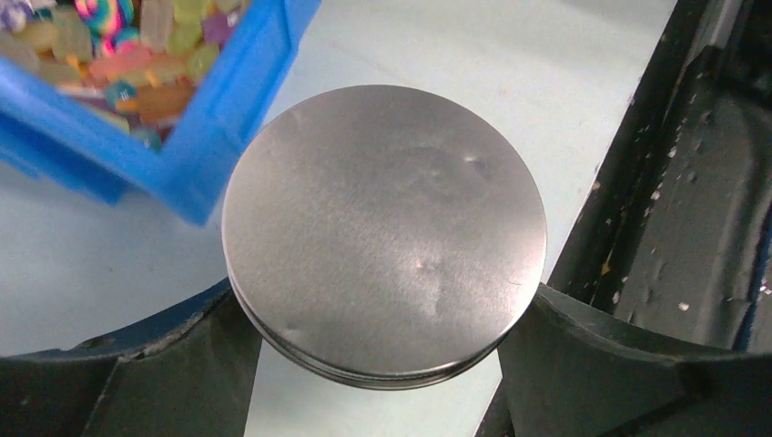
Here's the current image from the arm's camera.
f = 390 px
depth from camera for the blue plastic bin 12 cm
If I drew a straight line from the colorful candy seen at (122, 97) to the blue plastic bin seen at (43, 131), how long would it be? 6 cm
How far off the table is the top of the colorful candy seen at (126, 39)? 4 cm
